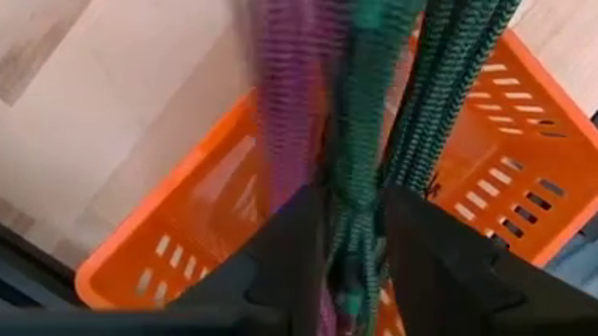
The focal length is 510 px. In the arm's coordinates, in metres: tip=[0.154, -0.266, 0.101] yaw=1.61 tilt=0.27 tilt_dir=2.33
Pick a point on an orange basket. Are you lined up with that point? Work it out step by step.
Orange basket: pixel (521, 176)
Where the gripper would land: (339, 188)
Offset right in the picture ≈ 0.087 m
Offset up in the picture ≈ -0.017 m (measured in the arm's xy plane; from this camera angle, the point appears above the landing spot)
Picture right, in the arm's axes = (cos(yaw), sin(yaw)) = (cos(1.61), sin(1.61)) = (-0.039, 0.999)
Picture up, in the arm's axes = (-sin(yaw), cos(yaw)) = (-0.999, -0.039)
Move = offset right × picture right + offset up × picture up = 0.087 × (-0.039, 0.999) + (-0.017) × (-0.999, -0.039) = (0.014, 0.088) m
New position = tip + move = (0.154, -0.266) + (0.014, 0.088) = (0.168, -0.178) m
Length of the move = √(0.014² + 0.088²) = 0.089 m
Lined up (within 0.02 m)? 0.089 ≥ 0.02, so no
